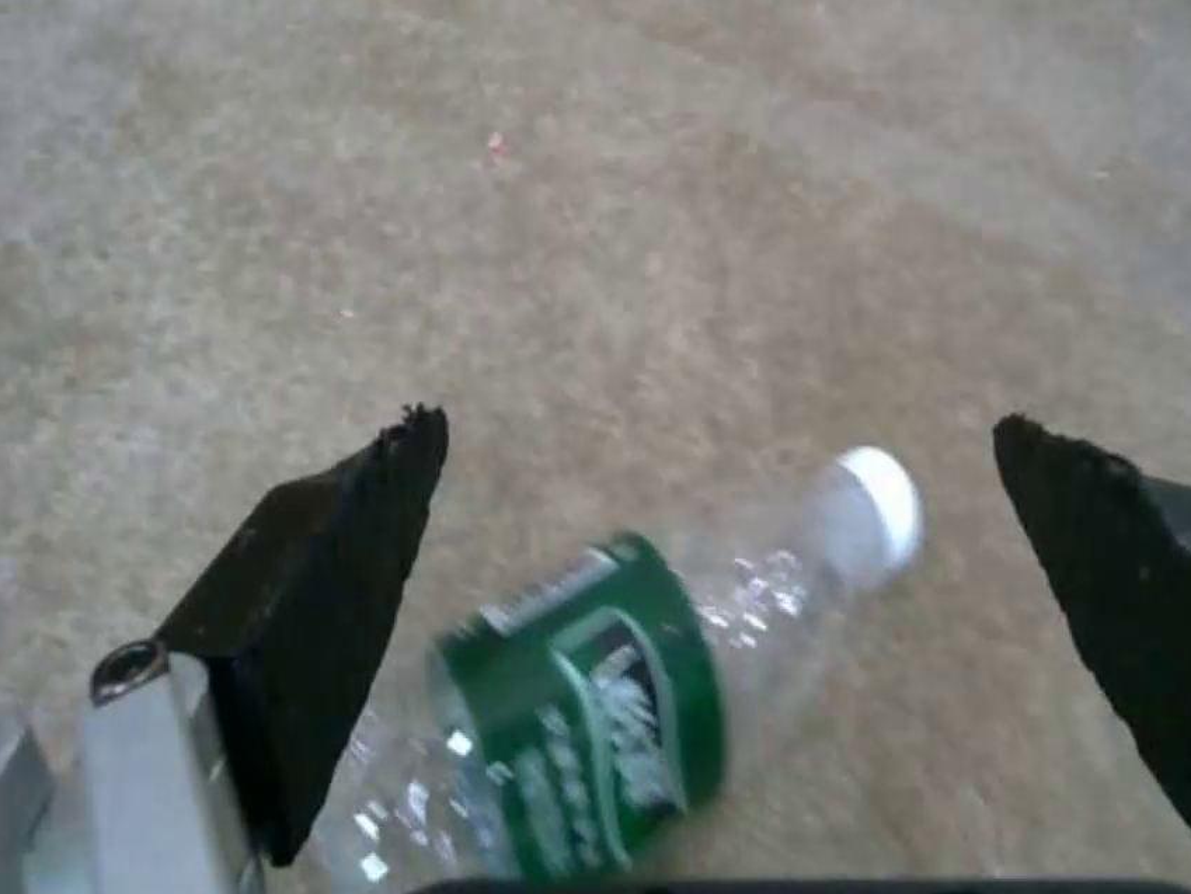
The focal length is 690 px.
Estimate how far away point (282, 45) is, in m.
0.354
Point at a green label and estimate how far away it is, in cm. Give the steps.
Position in the image: (585, 682)
Endpoints: (483, 752), (712, 669)
Size in the image = sqrt((712 - 483)^2 + (752 - 669)^2) = 244 px
Physical size ≈ 5.3 cm
Depth = focal length * physical size / size in the image = 690 * 5.3 / 244 = 15.0 cm
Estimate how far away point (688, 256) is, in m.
0.315
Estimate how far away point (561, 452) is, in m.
0.254
